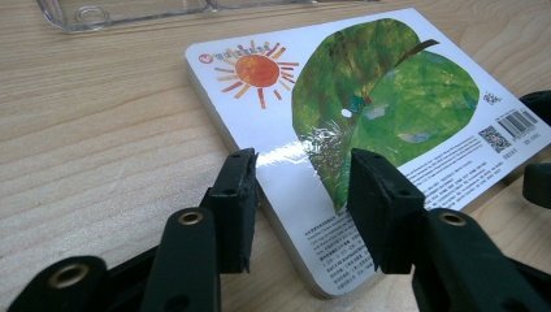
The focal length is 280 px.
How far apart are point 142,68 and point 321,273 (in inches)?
4.89

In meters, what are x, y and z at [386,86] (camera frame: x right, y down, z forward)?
(0.060, -0.038, 0.153)

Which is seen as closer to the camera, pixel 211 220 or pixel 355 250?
pixel 211 220

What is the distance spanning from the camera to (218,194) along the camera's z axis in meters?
0.070

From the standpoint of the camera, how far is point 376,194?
77mm

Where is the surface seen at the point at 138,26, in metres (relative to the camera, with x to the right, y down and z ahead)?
(-0.075, -0.071, 0.153)

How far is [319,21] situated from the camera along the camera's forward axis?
199 mm

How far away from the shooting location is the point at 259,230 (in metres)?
0.098

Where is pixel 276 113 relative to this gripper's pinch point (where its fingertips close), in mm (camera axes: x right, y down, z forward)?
(-9, -25, 4)

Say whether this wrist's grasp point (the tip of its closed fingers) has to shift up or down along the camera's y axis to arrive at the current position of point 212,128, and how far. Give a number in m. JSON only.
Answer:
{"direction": "up", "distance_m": 0.020}

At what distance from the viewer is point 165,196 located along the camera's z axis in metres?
0.108

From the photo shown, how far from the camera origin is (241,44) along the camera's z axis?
14.5 cm

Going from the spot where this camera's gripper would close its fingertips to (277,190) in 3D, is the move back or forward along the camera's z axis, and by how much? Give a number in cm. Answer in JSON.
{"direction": "back", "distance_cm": 1.8}

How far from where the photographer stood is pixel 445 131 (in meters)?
0.139

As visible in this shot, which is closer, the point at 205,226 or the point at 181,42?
the point at 205,226

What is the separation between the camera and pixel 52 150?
10.7 cm

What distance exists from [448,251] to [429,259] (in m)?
0.011

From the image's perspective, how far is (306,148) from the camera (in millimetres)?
108

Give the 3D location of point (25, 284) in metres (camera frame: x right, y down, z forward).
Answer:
(-0.075, 0.038, 0.084)

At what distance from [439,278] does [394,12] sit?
19.4 cm

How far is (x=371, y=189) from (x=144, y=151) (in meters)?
0.089

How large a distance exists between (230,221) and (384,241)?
39 mm

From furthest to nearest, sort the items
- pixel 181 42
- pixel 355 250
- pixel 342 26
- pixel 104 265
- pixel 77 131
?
pixel 342 26, pixel 181 42, pixel 77 131, pixel 355 250, pixel 104 265

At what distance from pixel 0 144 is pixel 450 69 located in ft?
0.753

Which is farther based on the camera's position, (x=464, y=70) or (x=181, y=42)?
(x=464, y=70)

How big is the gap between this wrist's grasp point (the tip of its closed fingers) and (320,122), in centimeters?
2.5

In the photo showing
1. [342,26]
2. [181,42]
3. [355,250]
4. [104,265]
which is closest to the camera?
[104,265]
